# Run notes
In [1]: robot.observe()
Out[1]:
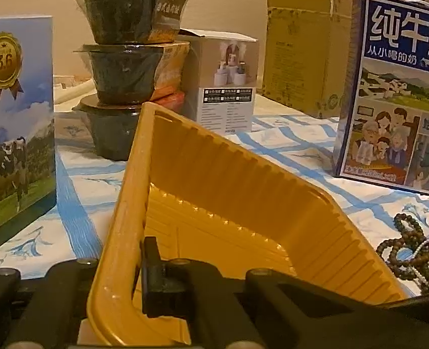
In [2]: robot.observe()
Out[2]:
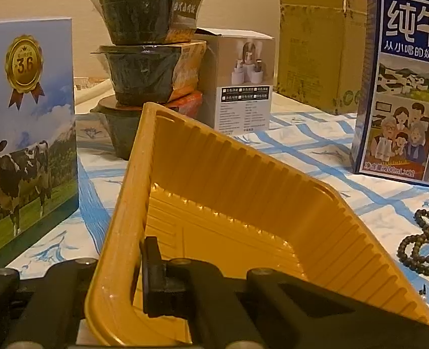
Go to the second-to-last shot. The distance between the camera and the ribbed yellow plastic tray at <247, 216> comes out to 35.7 cm.
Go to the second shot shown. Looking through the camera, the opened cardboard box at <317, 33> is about 94.0 cm away.
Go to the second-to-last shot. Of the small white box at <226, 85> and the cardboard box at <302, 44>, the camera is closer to the small white box.
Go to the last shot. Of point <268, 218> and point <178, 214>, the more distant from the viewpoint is point <268, 218>.
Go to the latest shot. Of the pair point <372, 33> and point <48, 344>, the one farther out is point <372, 33>.
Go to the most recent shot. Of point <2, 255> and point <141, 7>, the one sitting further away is point <141, 7>.
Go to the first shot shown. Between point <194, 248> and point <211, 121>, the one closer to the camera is point <194, 248>.
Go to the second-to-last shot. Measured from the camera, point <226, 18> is 129.7 cm away.
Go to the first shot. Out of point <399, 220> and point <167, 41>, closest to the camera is point <399, 220>.
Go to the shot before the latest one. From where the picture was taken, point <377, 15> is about 47.7 cm away.
